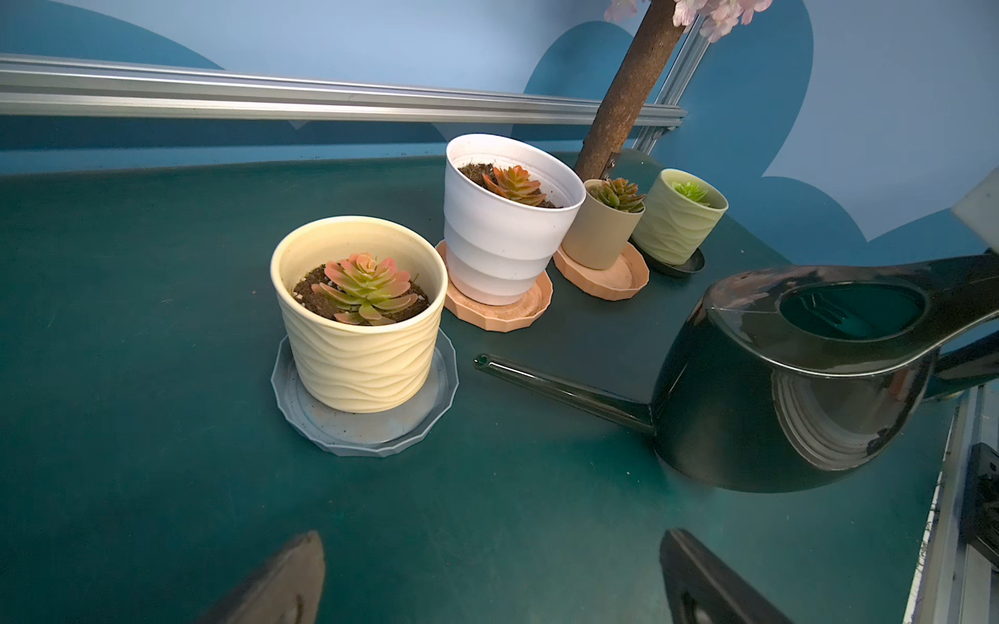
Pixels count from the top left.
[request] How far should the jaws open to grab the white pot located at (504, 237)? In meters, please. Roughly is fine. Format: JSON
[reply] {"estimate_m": 0.11}
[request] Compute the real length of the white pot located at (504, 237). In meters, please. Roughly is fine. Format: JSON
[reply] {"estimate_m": 0.15}
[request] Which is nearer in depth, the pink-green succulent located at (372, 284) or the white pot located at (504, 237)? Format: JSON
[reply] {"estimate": "pink-green succulent"}
